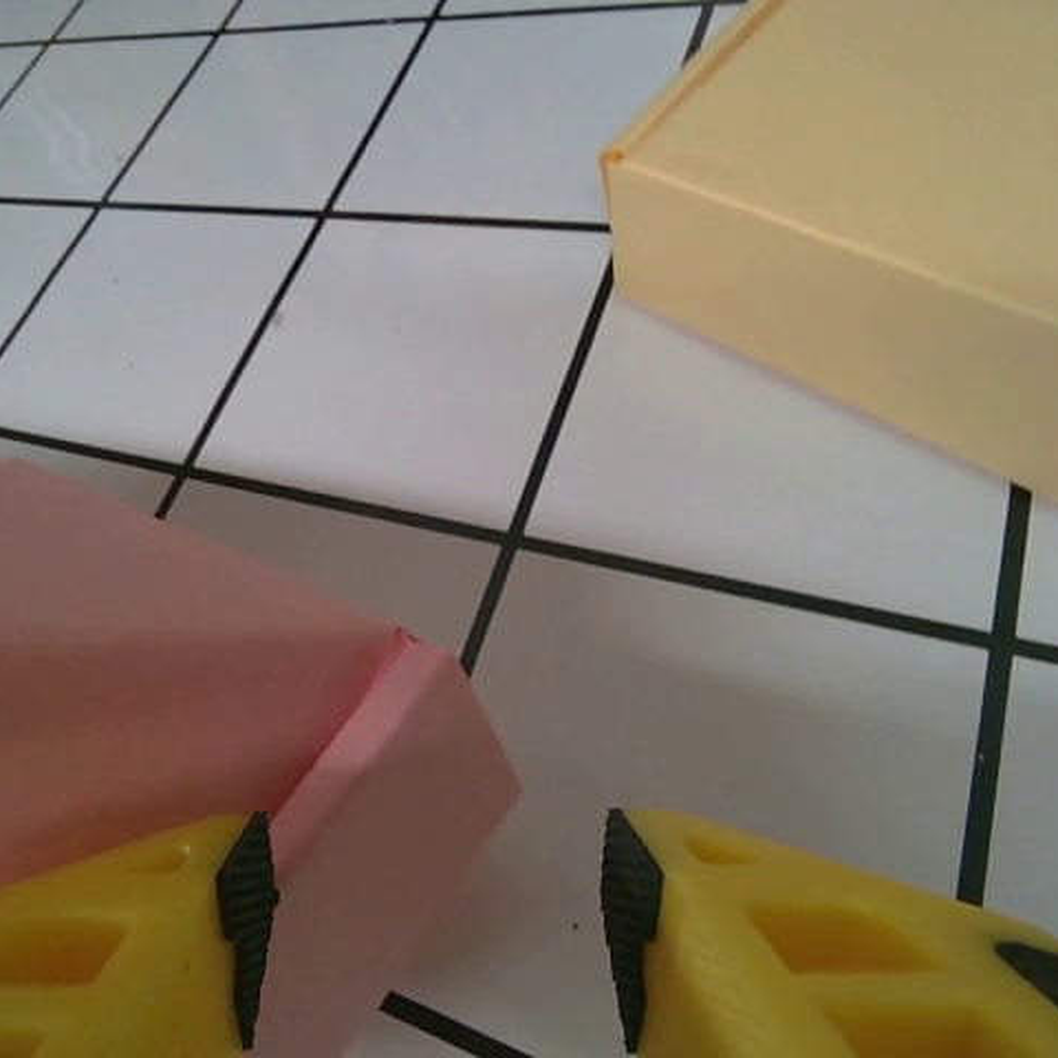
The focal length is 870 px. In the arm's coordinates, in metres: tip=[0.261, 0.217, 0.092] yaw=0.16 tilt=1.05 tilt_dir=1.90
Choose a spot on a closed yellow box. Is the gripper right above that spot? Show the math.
Closed yellow box: pixel (880, 223)
Spot straight below the gripper: (567, 952)
Offset right in the picture: about 0.080 m
Offset up in the picture: about 0.118 m
Picture right, in the arm's axes = (cos(yaw), sin(yaw)) = (cos(0.16), sin(0.16)) = (0.987, 0.159)
Picture up, in the arm's axes = (-sin(yaw), cos(yaw)) = (-0.159, 0.987)
Move = offset right * picture right + offset up * picture up = 0.080 * (0.987, 0.159) + 0.118 * (-0.159, 0.987) = (0.060, 0.129) m
New position = tip + move = (0.261, 0.217) + (0.060, 0.129) = (0.321, 0.346) m
Length of the move = sqrt(0.060^2 + 0.129^2) = 0.142 m
Lined up (within 0.02 m)? 0.142 >= 0.02, so no
